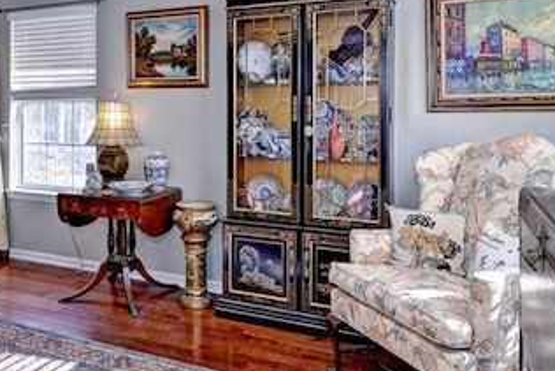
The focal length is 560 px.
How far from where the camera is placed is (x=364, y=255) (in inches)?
113

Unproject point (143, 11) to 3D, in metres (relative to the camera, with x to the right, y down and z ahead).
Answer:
(-0.98, -1.27, 3.95)

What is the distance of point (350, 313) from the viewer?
2667 mm

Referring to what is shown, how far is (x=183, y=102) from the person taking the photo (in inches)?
154

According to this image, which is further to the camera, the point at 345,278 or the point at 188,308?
the point at 188,308

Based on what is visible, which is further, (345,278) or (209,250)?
(209,250)

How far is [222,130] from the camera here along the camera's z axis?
12.6ft

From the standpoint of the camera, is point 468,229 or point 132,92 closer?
point 468,229

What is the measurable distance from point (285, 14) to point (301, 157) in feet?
2.73

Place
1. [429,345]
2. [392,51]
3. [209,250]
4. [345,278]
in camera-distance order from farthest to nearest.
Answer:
[209,250] → [392,51] → [345,278] → [429,345]

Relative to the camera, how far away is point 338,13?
321 cm

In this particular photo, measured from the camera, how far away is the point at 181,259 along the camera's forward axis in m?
4.03

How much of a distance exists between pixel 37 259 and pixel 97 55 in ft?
5.79

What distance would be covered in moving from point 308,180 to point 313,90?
513 millimetres

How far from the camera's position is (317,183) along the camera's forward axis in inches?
130

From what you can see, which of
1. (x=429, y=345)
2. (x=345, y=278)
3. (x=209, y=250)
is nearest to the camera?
(x=429, y=345)

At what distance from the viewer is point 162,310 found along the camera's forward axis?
3562 mm

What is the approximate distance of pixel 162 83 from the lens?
155 inches

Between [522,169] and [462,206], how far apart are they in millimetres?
309

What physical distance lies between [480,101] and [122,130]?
2255 mm

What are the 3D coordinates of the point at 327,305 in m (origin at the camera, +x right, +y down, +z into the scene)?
(0.26, 0.66, 3.30)

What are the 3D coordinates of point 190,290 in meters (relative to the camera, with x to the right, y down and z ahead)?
(-0.57, 0.68, 3.65)

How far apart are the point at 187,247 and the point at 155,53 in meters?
1.41
